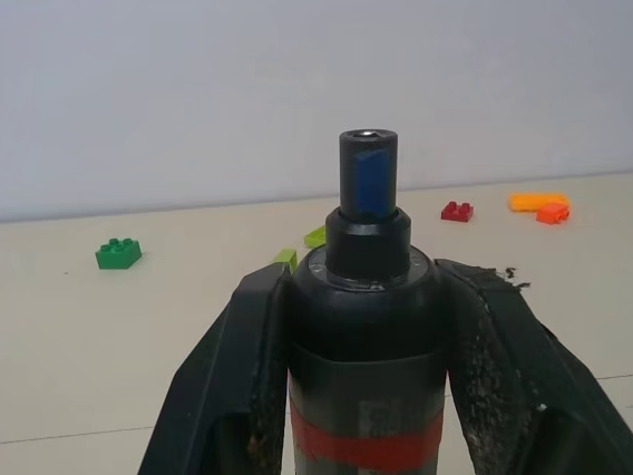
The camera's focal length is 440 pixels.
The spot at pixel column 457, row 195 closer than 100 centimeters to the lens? yes
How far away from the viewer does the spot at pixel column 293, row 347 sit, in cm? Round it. About 9 centimeters from the camera.
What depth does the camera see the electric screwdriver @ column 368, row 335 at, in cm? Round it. Somewhere near 8 centimeters.
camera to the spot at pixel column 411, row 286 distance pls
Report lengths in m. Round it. Around 0.08 meters.
